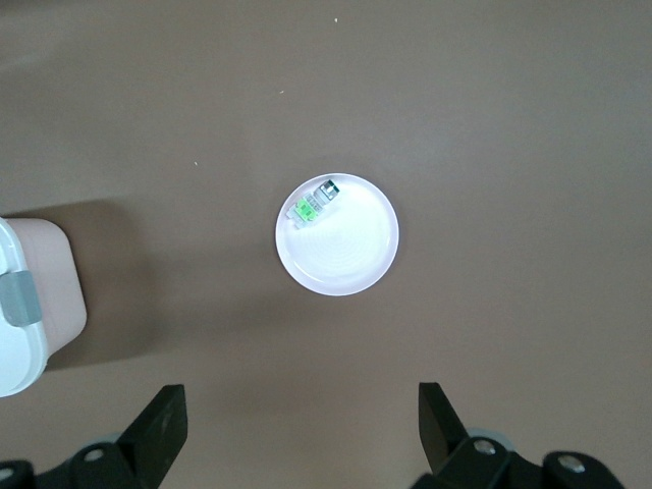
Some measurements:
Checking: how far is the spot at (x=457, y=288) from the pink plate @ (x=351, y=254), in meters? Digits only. 0.176
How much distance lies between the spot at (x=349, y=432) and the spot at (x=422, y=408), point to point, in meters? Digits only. 0.564
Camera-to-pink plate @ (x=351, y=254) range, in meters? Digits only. 0.608
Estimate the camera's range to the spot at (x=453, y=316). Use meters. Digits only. 0.624
